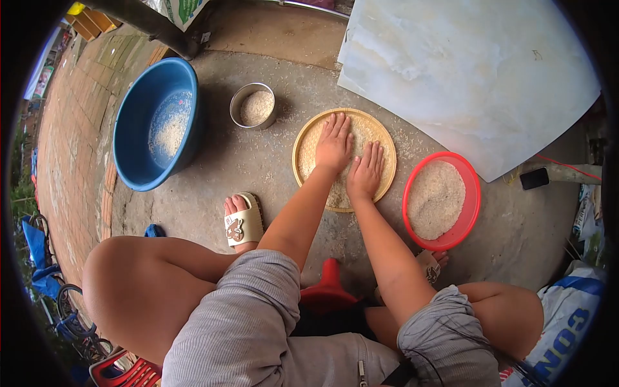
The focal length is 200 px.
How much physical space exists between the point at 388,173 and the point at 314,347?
44.7 cm

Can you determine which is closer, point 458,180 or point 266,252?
point 266,252

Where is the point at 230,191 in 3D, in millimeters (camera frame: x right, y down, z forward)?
(-242, -2, 546)

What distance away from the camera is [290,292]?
212 millimetres

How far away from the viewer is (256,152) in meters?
0.533

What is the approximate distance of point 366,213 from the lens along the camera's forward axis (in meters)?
0.415

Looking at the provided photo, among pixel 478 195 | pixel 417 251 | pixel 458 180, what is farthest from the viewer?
pixel 417 251

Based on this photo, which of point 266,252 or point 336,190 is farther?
point 336,190

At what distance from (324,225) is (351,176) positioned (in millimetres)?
156

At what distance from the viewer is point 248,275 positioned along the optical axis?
0.196 meters

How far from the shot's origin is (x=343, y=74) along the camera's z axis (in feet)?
1.489

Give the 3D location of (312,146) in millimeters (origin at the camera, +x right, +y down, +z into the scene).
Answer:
(-5, -122, 517)

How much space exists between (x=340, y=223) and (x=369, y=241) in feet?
0.568

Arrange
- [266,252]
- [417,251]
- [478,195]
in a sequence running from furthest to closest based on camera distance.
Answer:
1. [417,251]
2. [478,195]
3. [266,252]

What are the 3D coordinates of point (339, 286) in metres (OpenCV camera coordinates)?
(0.063, 0.238, 0.460)

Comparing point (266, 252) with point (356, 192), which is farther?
point (356, 192)

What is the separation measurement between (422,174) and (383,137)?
147mm

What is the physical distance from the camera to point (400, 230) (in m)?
0.532

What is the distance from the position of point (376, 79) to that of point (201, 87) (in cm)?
54.0

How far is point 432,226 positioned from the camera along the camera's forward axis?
1.585ft

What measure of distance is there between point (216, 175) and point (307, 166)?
0.919ft

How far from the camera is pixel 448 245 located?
1.406 feet

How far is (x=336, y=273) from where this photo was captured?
501mm
